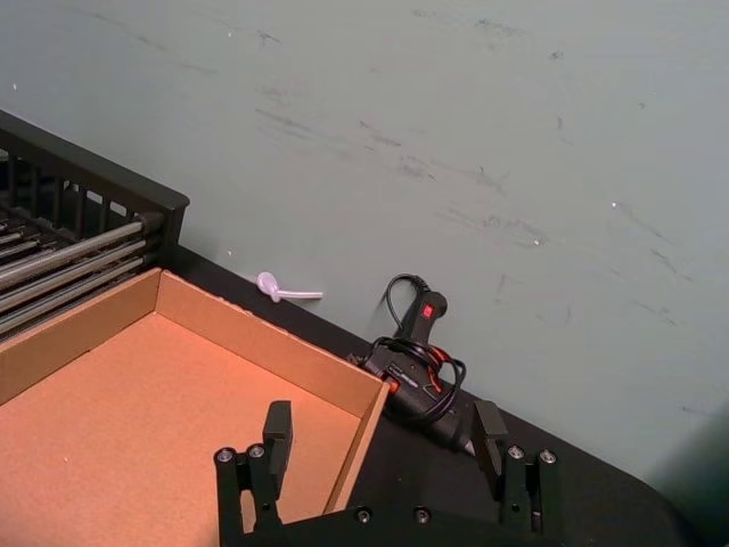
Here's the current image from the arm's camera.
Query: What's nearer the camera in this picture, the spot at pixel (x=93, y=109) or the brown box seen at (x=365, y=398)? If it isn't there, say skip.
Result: The brown box seen at (x=365, y=398).
